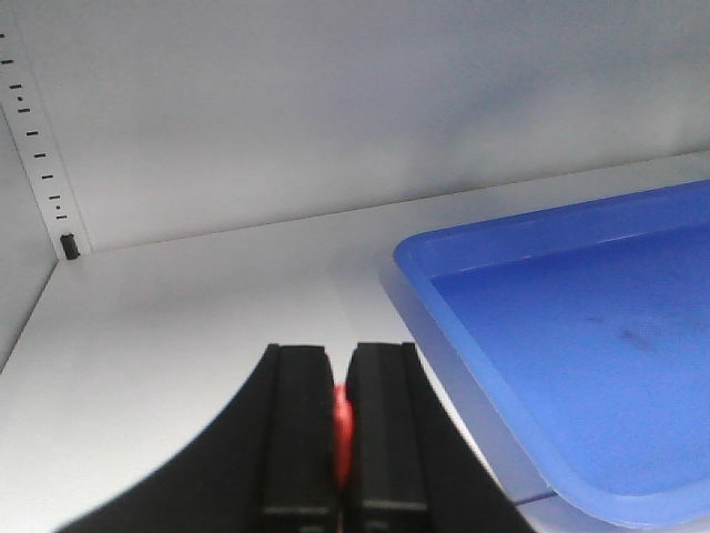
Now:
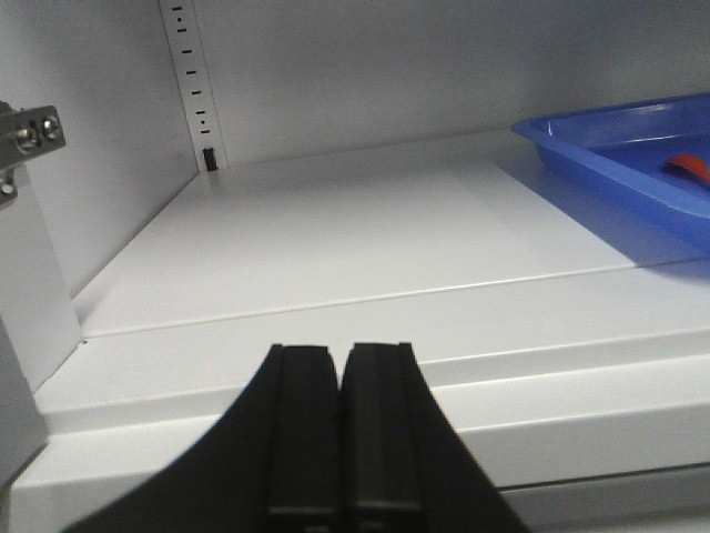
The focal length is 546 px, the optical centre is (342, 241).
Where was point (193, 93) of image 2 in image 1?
[44, 178]
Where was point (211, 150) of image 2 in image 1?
[70, 236]
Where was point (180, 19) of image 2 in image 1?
[21, 98]
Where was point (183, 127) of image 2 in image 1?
[35, 214]
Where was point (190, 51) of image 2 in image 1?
[36, 133]
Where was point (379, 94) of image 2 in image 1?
[258, 172]
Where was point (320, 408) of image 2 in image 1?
on the gripper
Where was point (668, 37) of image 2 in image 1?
[535, 114]
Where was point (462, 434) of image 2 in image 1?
out of view
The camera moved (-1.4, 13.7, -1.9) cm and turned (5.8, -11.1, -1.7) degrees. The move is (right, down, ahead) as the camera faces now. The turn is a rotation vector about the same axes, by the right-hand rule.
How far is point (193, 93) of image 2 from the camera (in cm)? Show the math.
Match in image 1: (44, 178)
Lens distortion: small
Without the rotation = (44, 178) rotated by (-5.8, 11.1, 1.7) degrees = (172, 230)
Parallax in y = 230 - 93 = 137 px
Pixels from centre = 230 - 241 = -11 px
Depth = (focal length · move down - pixels from centre · move ahead) / parallax = (546 · 13.7 - (-11) · (-1.9)) / 137 = (7480.2 - 20.9) / 137 = 7459.3 / 137 = 54.4 cm
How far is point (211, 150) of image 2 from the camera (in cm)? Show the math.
Match in image 1: (70, 236)
Lens distortion: small
Without the rotation = (70, 236) rotated by (-5.8, 11.1, 1.7) degrees = (191, 284)
Parallax in y = 284 - 150 = 134 px
Pixels from centre = 284 - 241 = 43 px
Depth = (focal length · move down - pixels from centre · move ahead) / parallax = (546 · 13.7 - 43 · (-1.9)) / 134 = (7480.2 - (-81.7)) / 134 = 7561.9 / 134 = 56.4 cm
